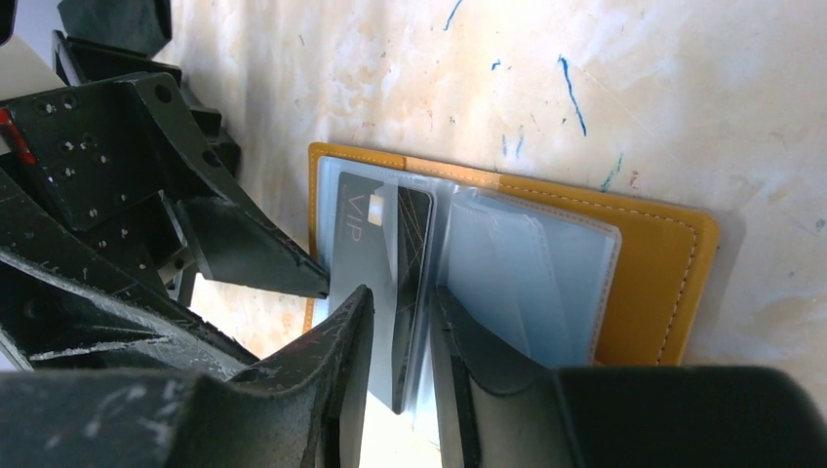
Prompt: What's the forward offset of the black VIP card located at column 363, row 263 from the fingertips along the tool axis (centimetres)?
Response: Close to 2.1 centimetres.

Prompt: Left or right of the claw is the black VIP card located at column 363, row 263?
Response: From what I can see, left.

